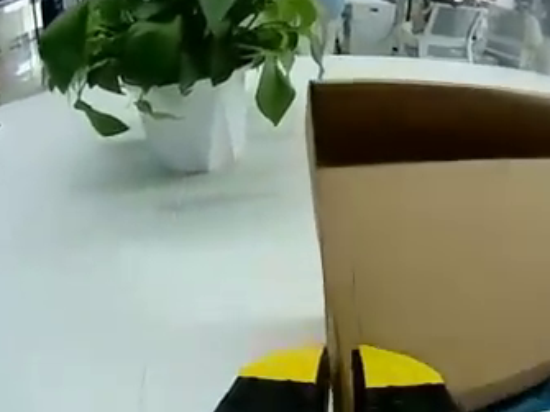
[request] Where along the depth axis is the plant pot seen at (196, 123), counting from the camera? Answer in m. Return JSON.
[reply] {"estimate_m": 0.396}
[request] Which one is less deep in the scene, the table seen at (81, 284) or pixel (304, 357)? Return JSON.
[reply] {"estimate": "pixel (304, 357)"}
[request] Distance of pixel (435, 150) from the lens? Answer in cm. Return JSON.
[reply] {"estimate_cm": 19.5}
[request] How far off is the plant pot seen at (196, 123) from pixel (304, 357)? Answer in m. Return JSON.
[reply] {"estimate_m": 0.346}
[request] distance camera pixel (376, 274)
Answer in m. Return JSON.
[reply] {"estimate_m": 0.158}
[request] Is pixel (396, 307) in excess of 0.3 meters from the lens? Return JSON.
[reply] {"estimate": false}
